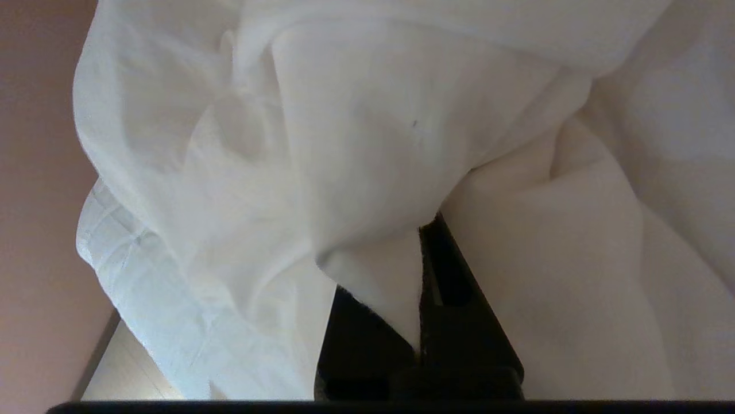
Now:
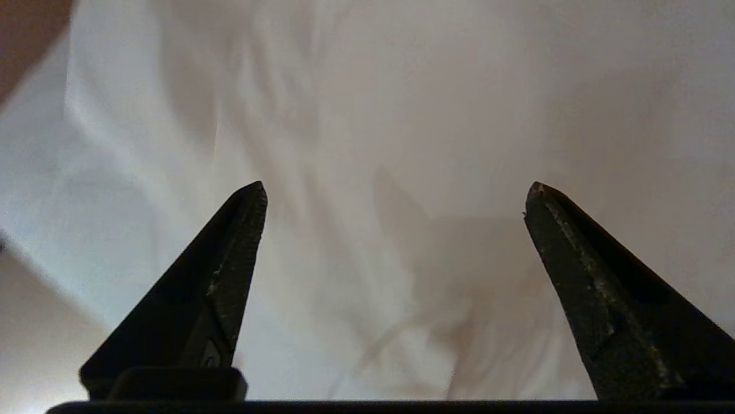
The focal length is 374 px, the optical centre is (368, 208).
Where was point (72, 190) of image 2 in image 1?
[139, 250]
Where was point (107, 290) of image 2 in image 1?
[165, 351]
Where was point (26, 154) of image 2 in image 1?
[110, 218]
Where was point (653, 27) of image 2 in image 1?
out of view
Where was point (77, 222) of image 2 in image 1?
[143, 282]
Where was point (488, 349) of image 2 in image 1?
out of view
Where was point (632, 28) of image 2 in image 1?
out of view
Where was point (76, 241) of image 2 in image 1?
[143, 300]
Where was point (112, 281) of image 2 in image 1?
[169, 342]
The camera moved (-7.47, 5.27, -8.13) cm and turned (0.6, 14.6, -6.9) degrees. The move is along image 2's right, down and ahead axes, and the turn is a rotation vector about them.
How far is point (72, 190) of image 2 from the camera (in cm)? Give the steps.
Match in image 1: (139, 250)
Lens distortion: small
Without the rotation = (139, 250) rotated by (-0.6, -14.6, 6.9) degrees = (-25, 223)
Disparity in x = -25 − 72 = -97 px
Pixels from centre = -25 − 368 = -393 px
Depth = (focal length × move right − pixels from centre × move ahead) ÷ disparity = (374 × (-7.47) − (-393) × (-8.13)) ÷ (-97) = (-2793.78 − 3195.09) ÷ (-97) = -5988.87 ÷ (-97) = 61.7 cm
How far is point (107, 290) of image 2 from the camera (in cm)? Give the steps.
Match in image 1: (165, 351)
Lens distortion: small
Without the rotation = (165, 351) rotated by (-0.6, -14.6, 6.9) degrees = (-4, 349)
Disparity in x = -4 − 107 = -111 px
Pixels from centre = -4 − 368 = -372 px
Depth = (focal length × move right − pixels from centre × move ahead) ÷ disparity = (374 × (-7.47) − (-372) × (-8.13)) ÷ (-111) = (-2793.78 − 3024.36) ÷ (-111) = -5818.14 ÷ (-111) = 52.4 cm
